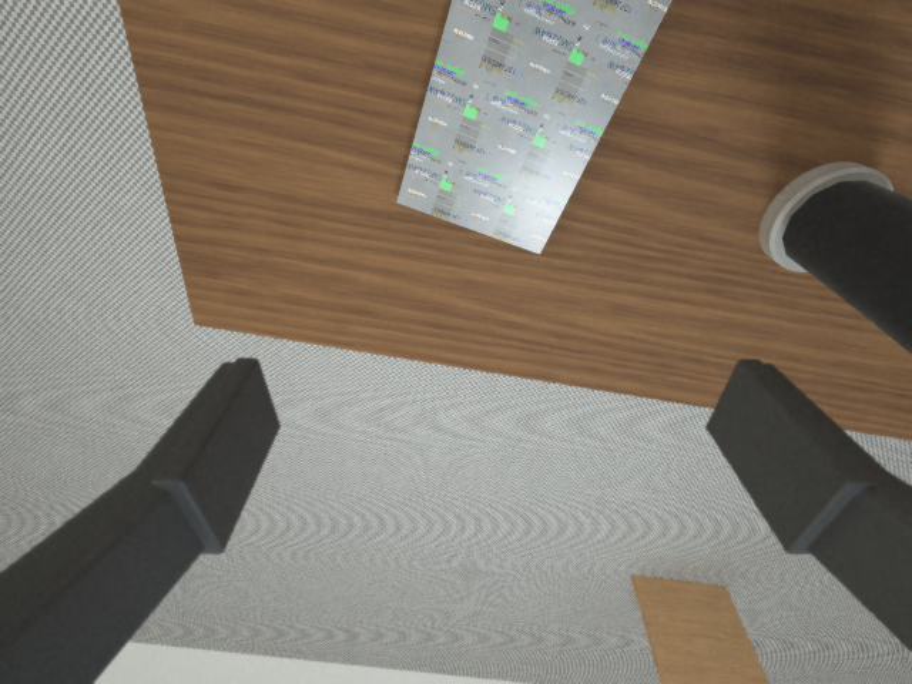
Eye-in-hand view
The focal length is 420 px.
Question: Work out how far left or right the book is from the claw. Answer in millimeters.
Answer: 39 mm to the right

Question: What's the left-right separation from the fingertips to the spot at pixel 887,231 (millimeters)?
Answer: 269 mm to the right

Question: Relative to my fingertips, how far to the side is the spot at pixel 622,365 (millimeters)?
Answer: 177 mm to the right

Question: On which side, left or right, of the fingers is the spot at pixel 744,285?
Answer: right

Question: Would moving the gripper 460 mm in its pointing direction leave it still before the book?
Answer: no

